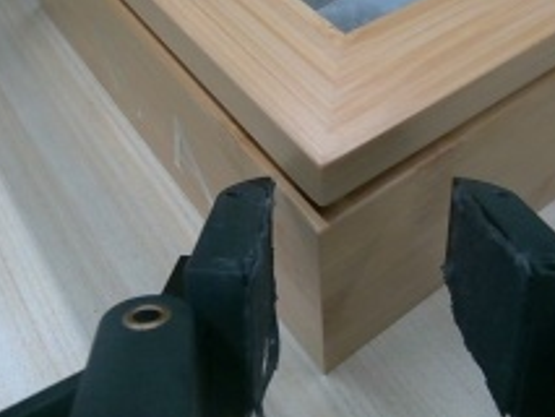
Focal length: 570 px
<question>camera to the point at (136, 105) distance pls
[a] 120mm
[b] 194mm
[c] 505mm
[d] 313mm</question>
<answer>[b] 194mm</answer>
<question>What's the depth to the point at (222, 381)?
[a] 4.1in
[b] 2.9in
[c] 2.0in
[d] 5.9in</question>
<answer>[b] 2.9in</answer>
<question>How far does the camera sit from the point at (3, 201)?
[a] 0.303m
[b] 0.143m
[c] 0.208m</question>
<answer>[c] 0.208m</answer>
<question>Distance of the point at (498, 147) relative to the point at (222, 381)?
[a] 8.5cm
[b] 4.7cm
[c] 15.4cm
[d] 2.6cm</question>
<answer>[a] 8.5cm</answer>
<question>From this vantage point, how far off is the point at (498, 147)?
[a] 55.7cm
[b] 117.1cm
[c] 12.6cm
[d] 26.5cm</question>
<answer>[c] 12.6cm</answer>
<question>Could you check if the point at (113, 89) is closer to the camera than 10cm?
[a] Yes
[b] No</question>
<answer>[b] No</answer>
